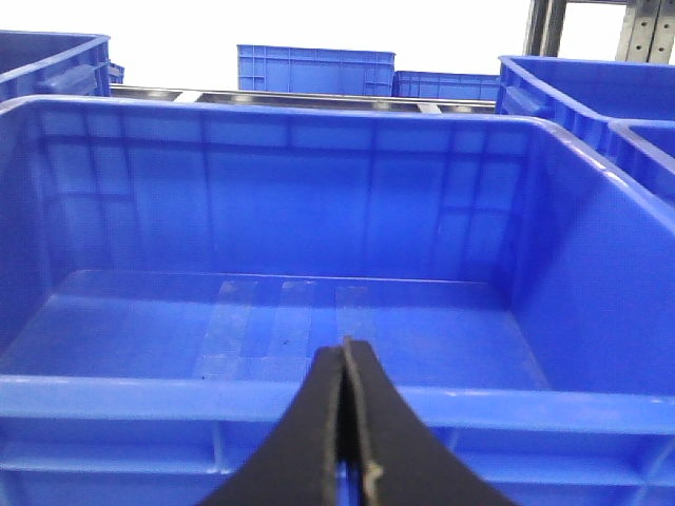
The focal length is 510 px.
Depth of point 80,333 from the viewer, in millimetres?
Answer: 391
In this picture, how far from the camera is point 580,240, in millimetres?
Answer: 336
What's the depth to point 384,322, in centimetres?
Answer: 42
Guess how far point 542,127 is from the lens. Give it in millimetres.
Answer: 394
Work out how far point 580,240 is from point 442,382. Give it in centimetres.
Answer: 13
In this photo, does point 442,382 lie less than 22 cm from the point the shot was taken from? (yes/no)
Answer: no
